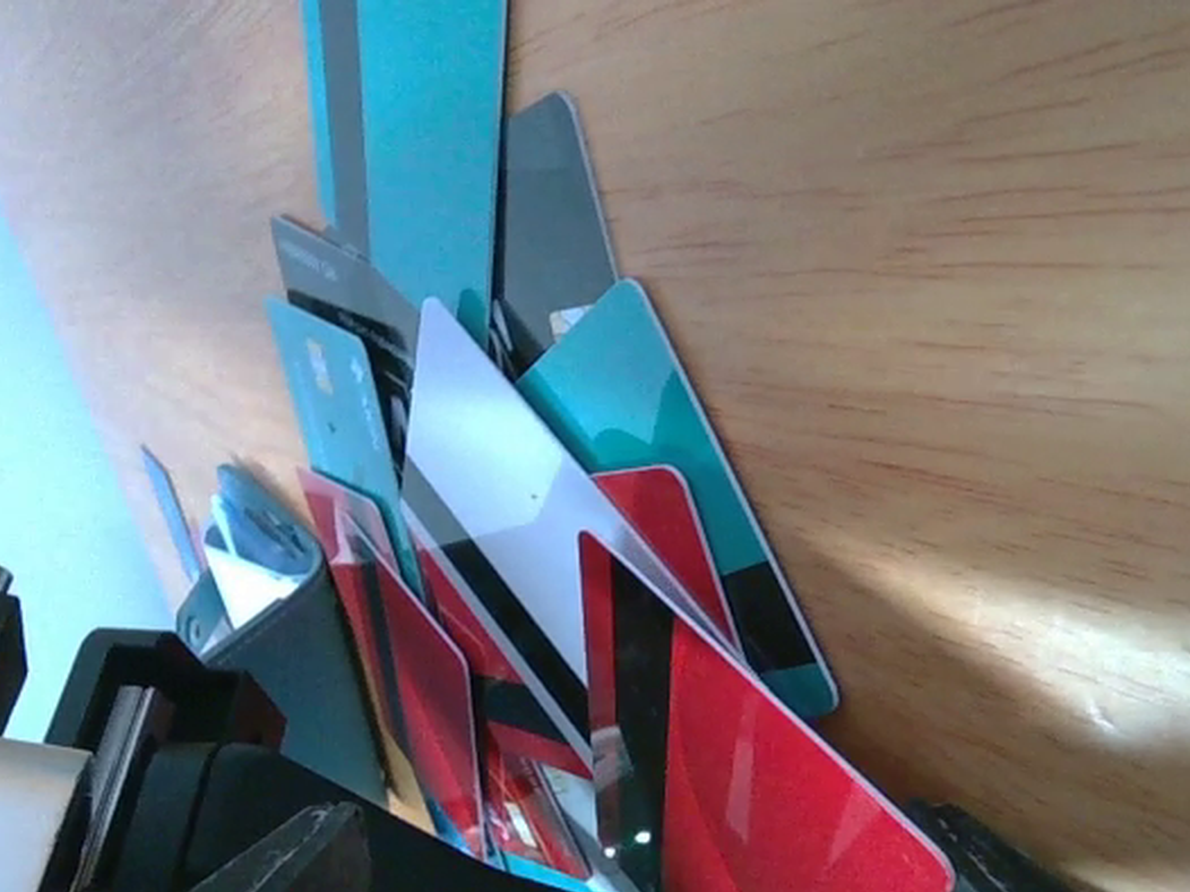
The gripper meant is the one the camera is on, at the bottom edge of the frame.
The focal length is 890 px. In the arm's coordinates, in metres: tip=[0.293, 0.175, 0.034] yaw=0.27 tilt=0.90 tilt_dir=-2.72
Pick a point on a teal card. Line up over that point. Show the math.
Teal card: pixel (611, 390)
Going straight down, the gripper lands at: (766, 764)
Offset right in the picture ≈ -0.031 m
Offset up in the picture ≈ 0.037 m
Picture right, in the arm's axes = (cos(yaw), sin(yaw)) = (cos(0.27), sin(0.27)) = (0.964, 0.267)
Picture up, in the arm's axes = (-sin(yaw), cos(yaw)) = (-0.267, 0.964)
Move = offset right × picture right + offset up × picture up = -0.031 × (0.964, 0.267) + 0.037 × (-0.267, 0.964) = (-0.040, 0.027) m
Goal = tip + move = (0.293, 0.175) + (-0.040, 0.027) = (0.253, 0.202) m
Length of the move = √((-0.040)² + 0.027²) = 0.048 m
Lined up to begin with (within 0.02 m)? 0.048 ≥ 0.02, so no
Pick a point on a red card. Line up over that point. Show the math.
Red card: pixel (802, 884)
Going straight down, the gripper lands at: (766, 764)
Offset right in the picture ≈ 0.007 m
Offset up in the picture ≈ -0.014 m
Picture right, in the arm's axes = (cos(yaw), sin(yaw)) = (cos(0.27), sin(0.27)) = (0.964, 0.267)
Picture up, in the arm's axes = (-sin(yaw), cos(yaw)) = (-0.267, 0.964)
Move = offset right × picture right + offset up × picture up = 0.007 × (0.964, 0.267) + (-0.014) × (-0.267, 0.964) = (0.010, -0.012) m
Goal = tip + move = (0.293, 0.175) + (0.010, -0.012) = (0.303, 0.163) m
Length of the move = √(0.010² + (-0.012)²) = 0.016 m
Lined up to begin with (within 0.02 m)? 0.016 < 0.02, so yes
